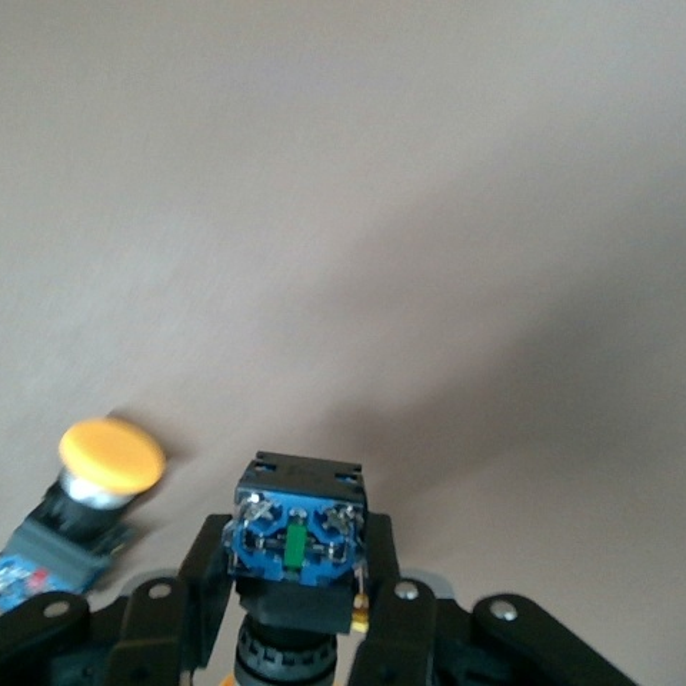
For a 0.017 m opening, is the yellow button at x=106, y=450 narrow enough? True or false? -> false
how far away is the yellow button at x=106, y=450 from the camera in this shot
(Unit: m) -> 0.205 m
